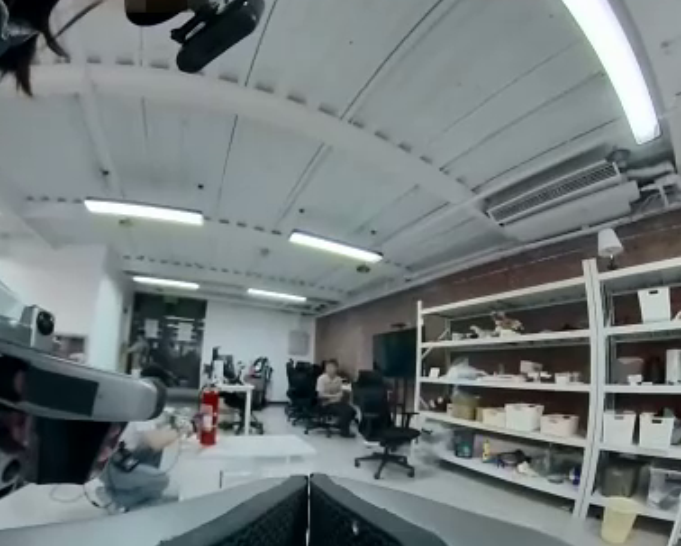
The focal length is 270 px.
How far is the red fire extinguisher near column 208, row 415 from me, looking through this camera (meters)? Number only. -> 1.62
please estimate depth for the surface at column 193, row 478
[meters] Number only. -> 1.26
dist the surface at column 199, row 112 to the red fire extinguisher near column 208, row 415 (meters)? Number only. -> 2.29
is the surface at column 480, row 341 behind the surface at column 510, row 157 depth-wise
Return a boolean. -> True
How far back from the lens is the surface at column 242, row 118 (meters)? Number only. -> 2.01
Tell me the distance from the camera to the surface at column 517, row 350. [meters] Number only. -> 2.71
